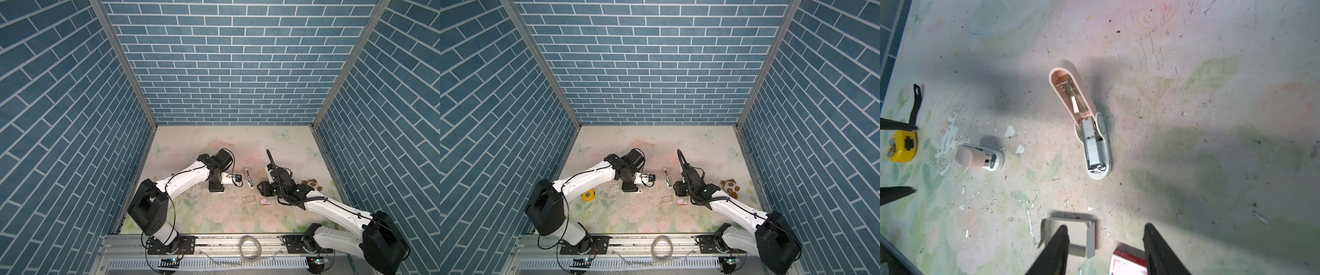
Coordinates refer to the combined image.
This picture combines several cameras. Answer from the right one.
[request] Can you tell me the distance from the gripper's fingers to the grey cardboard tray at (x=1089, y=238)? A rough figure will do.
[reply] approximately 0.08 m
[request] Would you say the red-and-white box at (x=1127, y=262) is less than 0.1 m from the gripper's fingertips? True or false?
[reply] true
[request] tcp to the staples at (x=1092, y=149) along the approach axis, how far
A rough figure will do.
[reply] approximately 0.08 m
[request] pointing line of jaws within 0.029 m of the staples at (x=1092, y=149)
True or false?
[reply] true
